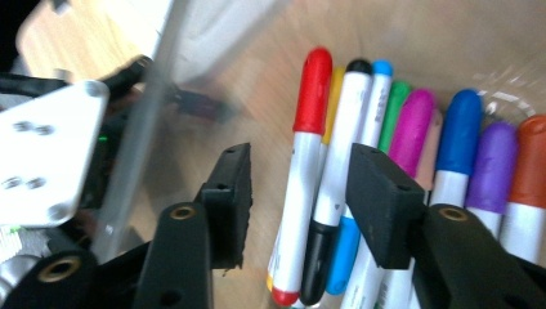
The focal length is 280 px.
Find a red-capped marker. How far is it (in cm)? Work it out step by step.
Location: (289, 254)
Opposite edges: (289, 174), (315, 178)
Size in pixels = √((315 - 289)² + (178 - 174)²) = 26 px
Actual size ≈ 1.5 cm
Depth = focal length · actual size / size in pixels = 280 · 1.5 / 26 = 16.2 cm
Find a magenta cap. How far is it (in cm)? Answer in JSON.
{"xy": [420, 104], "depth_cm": 14.6}
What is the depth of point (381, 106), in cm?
15.4
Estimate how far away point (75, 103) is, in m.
0.118
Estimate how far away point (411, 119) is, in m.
0.146
